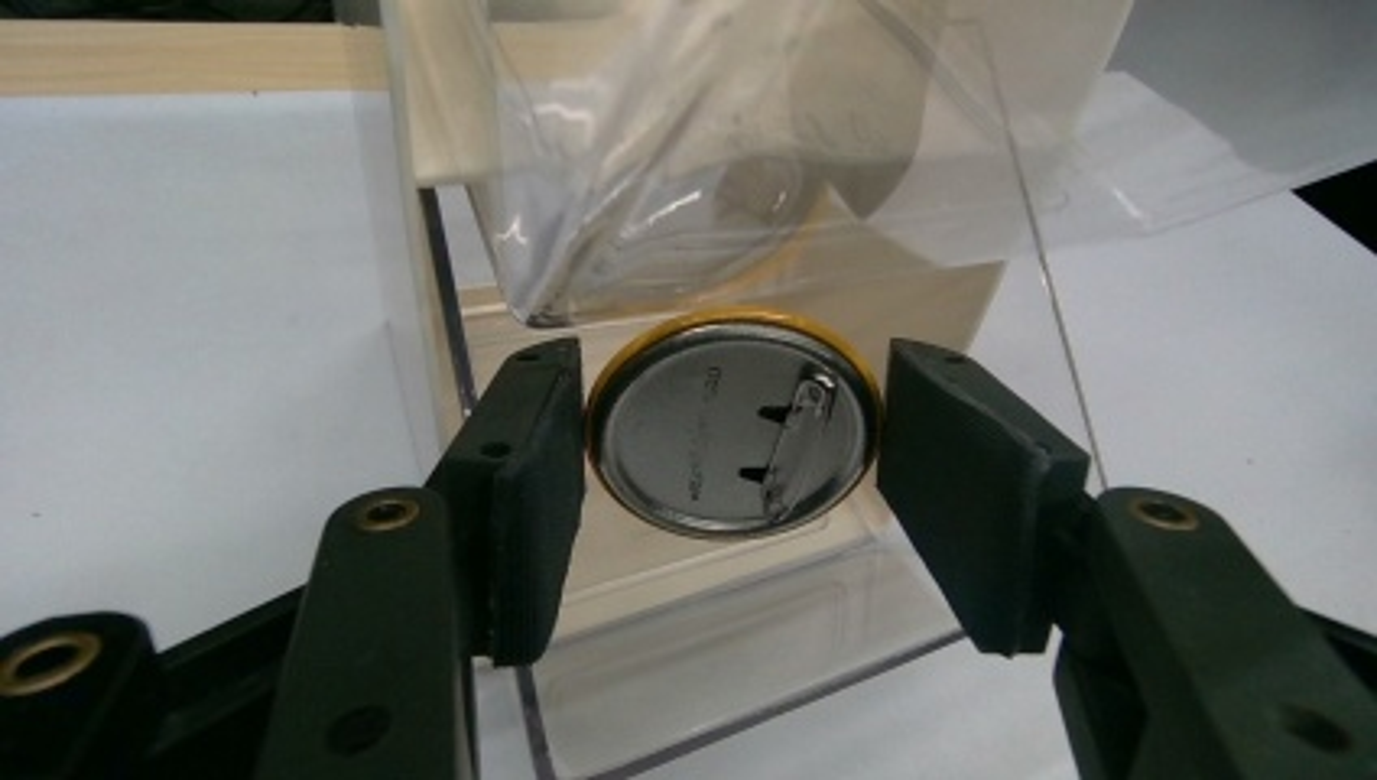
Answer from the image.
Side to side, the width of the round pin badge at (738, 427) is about 0.043 m.
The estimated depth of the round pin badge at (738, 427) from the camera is 0.107 m.
